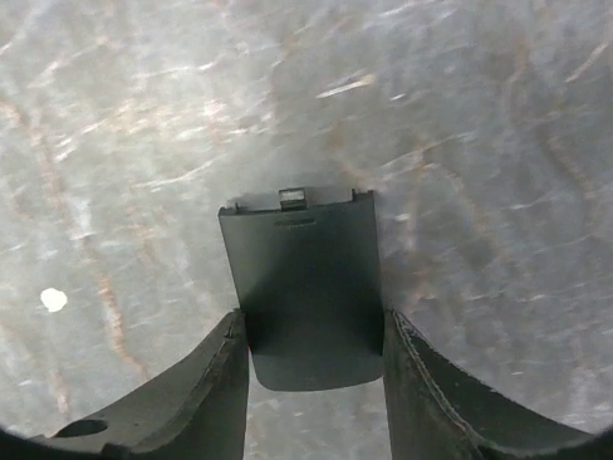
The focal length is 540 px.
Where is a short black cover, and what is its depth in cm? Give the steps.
Pixel: (302, 278)
Edges: (237, 295), (381, 281)
Apparent size = √((381 - 237)² + (295 - 281)²) = 145 px
True size ≈ 3.8 cm
Distance = focal length × true size / apparent size = 540 × 3.8 / 145 = 14.2 cm
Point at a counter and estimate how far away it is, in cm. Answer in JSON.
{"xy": [609, 208], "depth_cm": 13.3}
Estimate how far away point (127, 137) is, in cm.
13.2
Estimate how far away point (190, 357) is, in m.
0.109
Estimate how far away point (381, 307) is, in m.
0.147
